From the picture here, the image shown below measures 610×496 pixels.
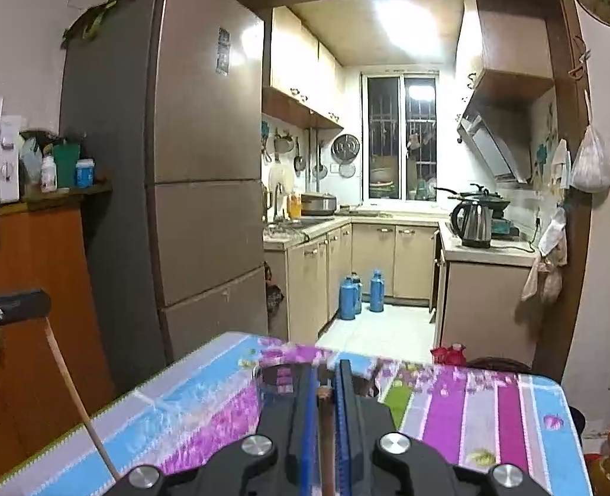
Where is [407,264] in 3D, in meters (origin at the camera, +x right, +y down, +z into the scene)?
(0.895, 0.139, 3.095)

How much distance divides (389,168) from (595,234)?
8.607ft

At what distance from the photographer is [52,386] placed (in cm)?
82.5

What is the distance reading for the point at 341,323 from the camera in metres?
2.857

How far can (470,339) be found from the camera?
5.328 feet

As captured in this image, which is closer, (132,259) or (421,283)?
(132,259)

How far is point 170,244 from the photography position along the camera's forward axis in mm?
994

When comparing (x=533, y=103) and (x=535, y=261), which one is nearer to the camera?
(x=535, y=261)

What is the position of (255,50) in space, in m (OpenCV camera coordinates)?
(-0.203, -0.782, 1.274)

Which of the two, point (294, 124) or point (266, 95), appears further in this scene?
point (294, 124)

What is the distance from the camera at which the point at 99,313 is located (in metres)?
1.116

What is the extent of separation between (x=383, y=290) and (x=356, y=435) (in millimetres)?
3188

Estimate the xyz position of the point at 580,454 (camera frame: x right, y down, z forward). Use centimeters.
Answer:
(41.0, 29.6, 35.6)

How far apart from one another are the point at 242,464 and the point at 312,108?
2.762 metres

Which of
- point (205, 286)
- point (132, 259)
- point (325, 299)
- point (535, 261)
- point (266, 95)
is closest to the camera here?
point (132, 259)

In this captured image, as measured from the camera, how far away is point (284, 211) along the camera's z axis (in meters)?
3.034

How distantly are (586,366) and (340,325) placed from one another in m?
1.890

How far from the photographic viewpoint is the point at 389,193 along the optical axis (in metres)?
3.625

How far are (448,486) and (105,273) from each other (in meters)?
1.227

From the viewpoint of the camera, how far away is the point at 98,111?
1.002m

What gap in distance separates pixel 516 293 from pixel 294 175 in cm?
225.8

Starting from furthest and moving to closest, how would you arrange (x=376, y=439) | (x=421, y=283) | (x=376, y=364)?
(x=421, y=283)
(x=376, y=364)
(x=376, y=439)

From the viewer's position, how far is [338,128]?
3.495 meters
